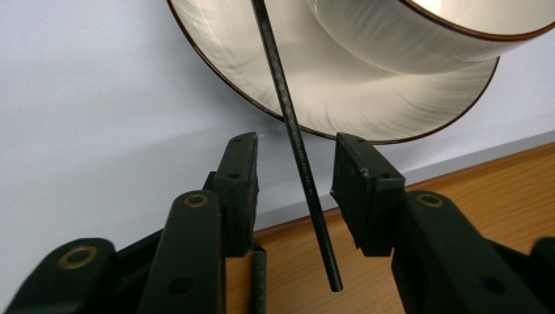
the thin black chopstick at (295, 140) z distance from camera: 10.7 cm
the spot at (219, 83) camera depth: 14.0 cm
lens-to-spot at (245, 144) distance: 9.3 cm
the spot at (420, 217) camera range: 6.5 cm
